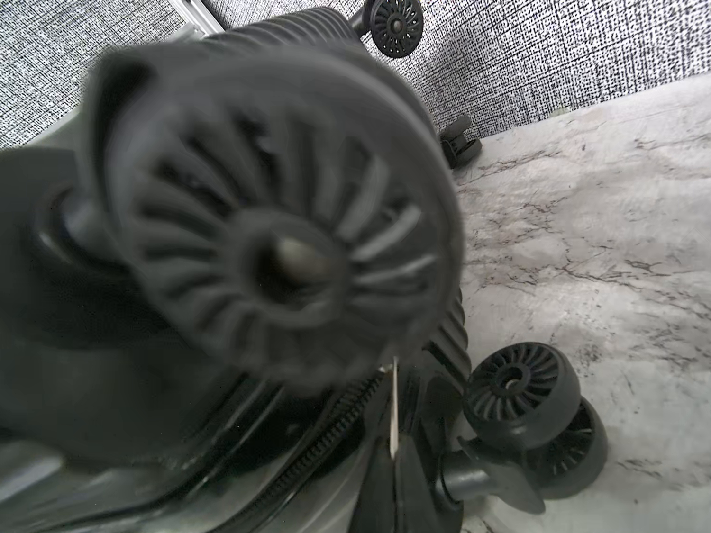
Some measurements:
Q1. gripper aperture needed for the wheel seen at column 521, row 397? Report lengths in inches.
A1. 1.8 in

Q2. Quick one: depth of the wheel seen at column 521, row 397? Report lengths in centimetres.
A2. 12.9 cm

